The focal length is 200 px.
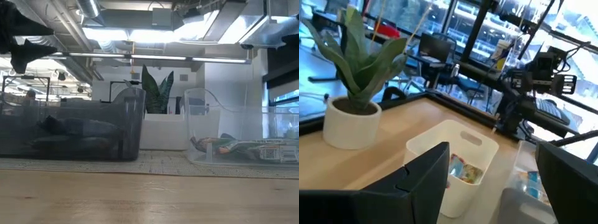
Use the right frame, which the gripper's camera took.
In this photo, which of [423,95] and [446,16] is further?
[446,16]

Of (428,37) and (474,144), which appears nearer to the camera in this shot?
(474,144)

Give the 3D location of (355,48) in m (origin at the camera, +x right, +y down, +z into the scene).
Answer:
(-0.157, -0.108, 0.361)

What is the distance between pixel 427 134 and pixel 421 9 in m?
3.430

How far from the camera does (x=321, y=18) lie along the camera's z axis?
9.651 feet

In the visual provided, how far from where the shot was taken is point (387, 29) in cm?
238.2

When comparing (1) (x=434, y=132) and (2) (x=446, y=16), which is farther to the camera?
(2) (x=446, y=16)

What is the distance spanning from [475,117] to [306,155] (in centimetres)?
56.2

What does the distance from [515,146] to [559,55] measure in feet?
1.104

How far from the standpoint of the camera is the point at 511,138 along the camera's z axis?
0.755 m

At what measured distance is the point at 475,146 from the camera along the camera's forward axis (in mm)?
483

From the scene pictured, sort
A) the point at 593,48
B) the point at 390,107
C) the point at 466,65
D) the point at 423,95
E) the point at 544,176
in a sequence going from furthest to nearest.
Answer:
1. the point at 593,48
2. the point at 466,65
3. the point at 423,95
4. the point at 390,107
5. the point at 544,176

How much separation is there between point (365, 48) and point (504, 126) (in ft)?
1.821

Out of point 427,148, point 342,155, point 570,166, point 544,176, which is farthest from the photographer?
point 427,148

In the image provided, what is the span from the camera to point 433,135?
45.4 cm

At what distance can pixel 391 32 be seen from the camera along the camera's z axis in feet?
7.805

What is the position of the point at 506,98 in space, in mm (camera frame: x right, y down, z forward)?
(253, -61, 864)

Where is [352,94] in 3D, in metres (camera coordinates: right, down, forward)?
(-0.173, -0.032, 0.385)

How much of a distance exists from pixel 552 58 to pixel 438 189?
59.8 cm

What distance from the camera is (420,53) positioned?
95.74 inches

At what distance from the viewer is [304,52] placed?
347.7 centimetres

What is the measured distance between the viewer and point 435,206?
0.082 meters

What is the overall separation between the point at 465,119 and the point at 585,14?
350.5cm
